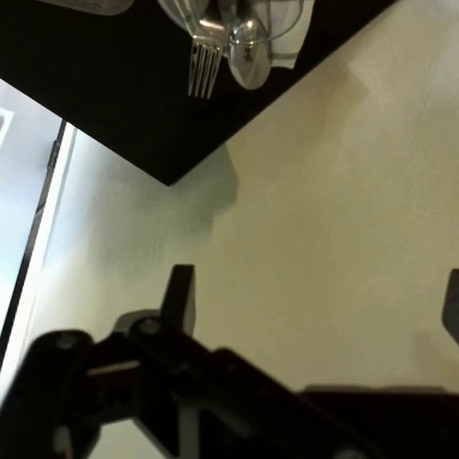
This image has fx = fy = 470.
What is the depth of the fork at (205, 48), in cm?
36.7
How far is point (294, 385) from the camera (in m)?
0.353
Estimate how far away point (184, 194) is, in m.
0.611
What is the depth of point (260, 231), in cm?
46.5
